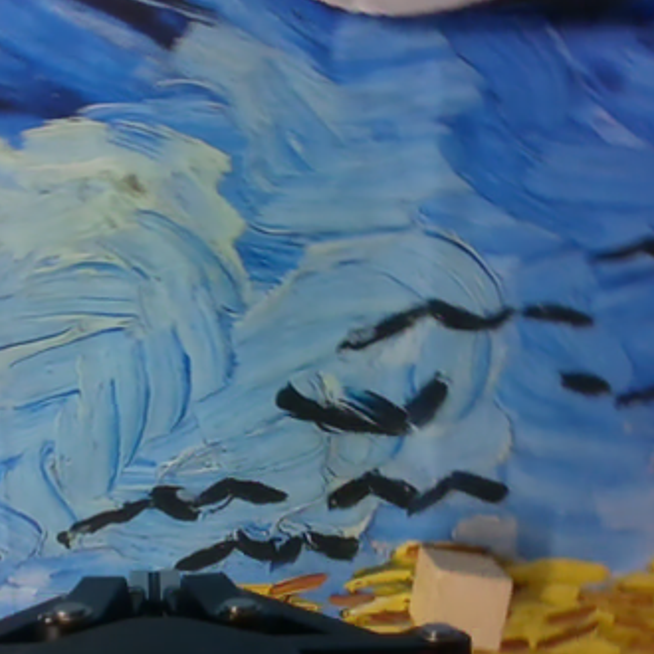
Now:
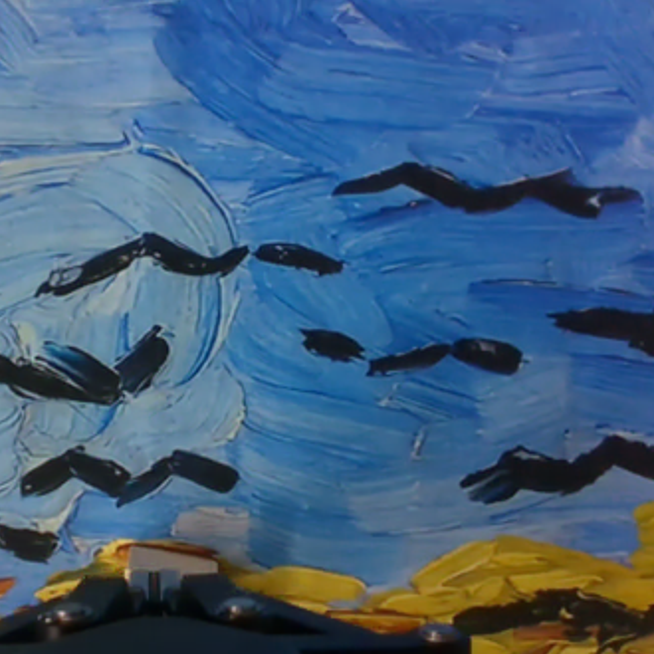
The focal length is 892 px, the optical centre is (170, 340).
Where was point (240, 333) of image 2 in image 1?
[508, 376]
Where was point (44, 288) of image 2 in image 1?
[344, 345]
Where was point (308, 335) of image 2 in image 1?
[564, 376]
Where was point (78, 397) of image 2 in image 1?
[373, 430]
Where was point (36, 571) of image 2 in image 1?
[344, 568]
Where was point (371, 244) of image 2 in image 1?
[617, 302]
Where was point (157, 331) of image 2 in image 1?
[438, 376]
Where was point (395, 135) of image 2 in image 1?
[638, 214]
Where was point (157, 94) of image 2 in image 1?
[440, 186]
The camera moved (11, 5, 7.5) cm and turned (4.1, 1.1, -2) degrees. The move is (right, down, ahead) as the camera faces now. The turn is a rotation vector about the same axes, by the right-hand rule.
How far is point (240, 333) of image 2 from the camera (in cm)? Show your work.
Match in image 1: (508, 376)
Lens distortion: small
Corrected for the turn = (508, 376) rotated by (-4.1, -1.1, 2) degrees = (488, 451)
Parallax in x = 488 − 240 = 248 px
Pixels from centre = 488 − 170 = 318 px
Depth = (focal length × move right − pixels from centre × move ahead) / parallax = (892 × 11 − 318 × 7.5) / 248 = (9812 − 2385) / 248 = 7427 / 248 = 29.9 cm
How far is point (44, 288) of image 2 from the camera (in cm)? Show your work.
Match in image 1: (344, 345)
Lens distortion: small
Corrected for the turn = (344, 345) rotated by (-4.1, -1.1, 2) degrees = (325, 415)
Parallax in x = 325 − 44 = 281 px
Pixels from centre = 325 − 170 = 155 px
Depth = (focal length × move right − pixels from centre × move ahead) / parallax = (892 × 11 − 155 × 7.5) / 281 = (9812 − 1162.5) / 281 = 8649.5 / 281 = 30.8 cm
